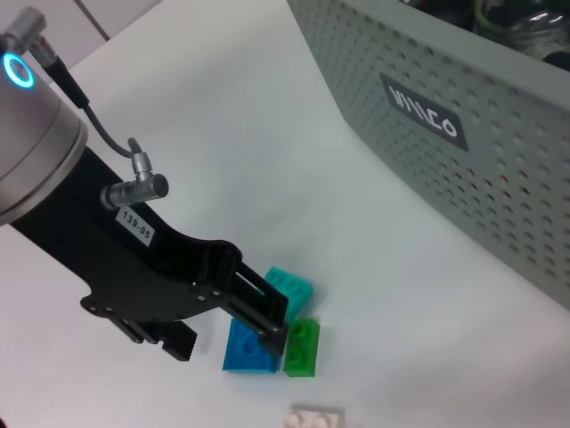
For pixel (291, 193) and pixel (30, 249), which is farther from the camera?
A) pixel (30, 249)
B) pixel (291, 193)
A
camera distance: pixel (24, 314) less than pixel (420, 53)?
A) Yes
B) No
B
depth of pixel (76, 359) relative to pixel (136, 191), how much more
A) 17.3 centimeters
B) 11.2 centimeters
A
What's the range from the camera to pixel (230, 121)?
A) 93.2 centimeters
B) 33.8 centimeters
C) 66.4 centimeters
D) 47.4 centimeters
D
